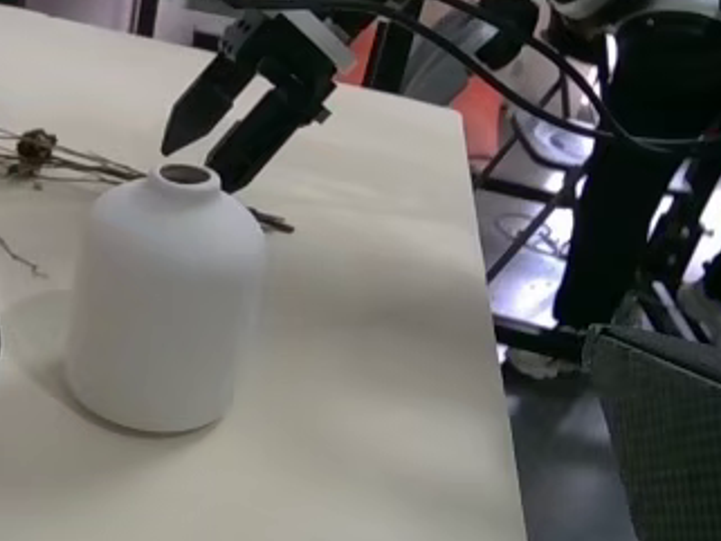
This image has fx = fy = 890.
1. what is distance of the point at (248, 218) to the camera
(Unit: m) Roughly is fine. Format: JSON
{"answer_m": 0.33}
2. Looking at this photo, what's the depth of the point at (171, 477) in m? Roughly is fine. Format: JSON
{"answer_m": 0.31}
3. Is the point at (652, 465) less than 0.2 metres from the camera? Format: JSON
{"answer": true}
